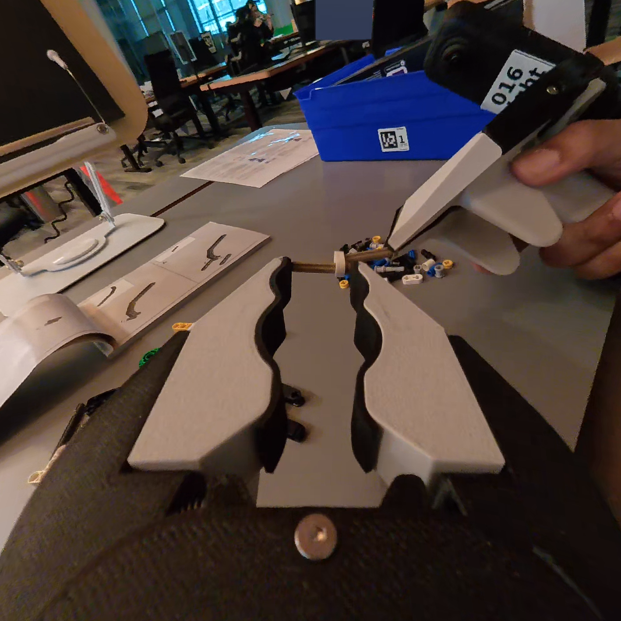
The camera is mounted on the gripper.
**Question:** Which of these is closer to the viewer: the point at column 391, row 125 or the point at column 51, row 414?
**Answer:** The point at column 51, row 414 is the nearer one.

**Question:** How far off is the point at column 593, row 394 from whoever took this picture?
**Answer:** The depth is 7.0 inches.

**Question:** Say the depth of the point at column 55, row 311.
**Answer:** I'd say 13.0 inches.

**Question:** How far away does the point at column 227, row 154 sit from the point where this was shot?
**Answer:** Roughly 29.2 inches from the viewpoint.

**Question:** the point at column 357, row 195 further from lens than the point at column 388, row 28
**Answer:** no

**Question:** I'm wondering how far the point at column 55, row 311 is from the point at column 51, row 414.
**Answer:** About 3.9 inches apart.

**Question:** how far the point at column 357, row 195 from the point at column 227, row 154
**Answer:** Roughly 17.5 inches.

